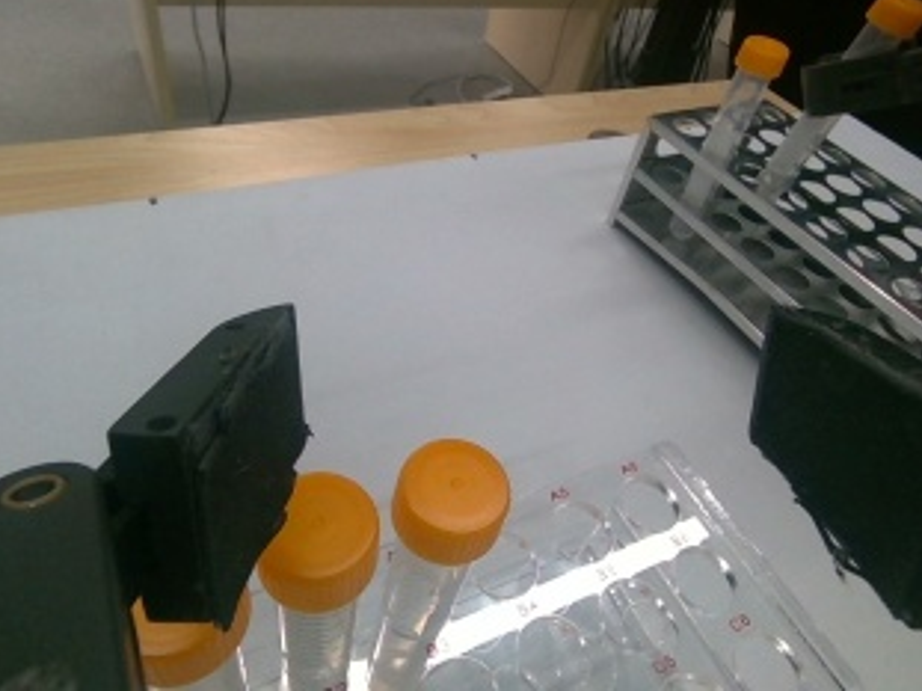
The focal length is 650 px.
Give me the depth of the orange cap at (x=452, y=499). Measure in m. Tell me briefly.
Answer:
The orange cap at (x=452, y=499) appears at a camera distance of 0.113 metres.
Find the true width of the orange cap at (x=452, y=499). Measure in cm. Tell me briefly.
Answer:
To fit around the orange cap at (x=452, y=499), the fingers should spread 1.9 centimetres.
